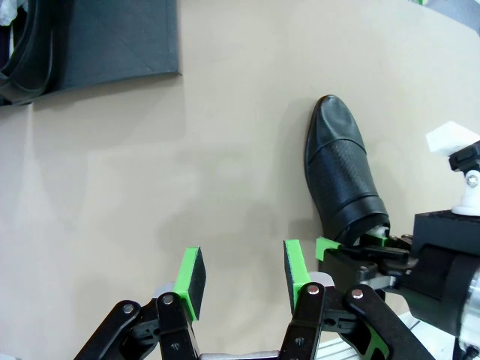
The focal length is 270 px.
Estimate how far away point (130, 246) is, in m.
0.319
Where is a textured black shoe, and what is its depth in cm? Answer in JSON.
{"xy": [350, 206], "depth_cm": 28.3}
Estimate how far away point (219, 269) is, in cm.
33.8
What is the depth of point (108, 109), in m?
0.311
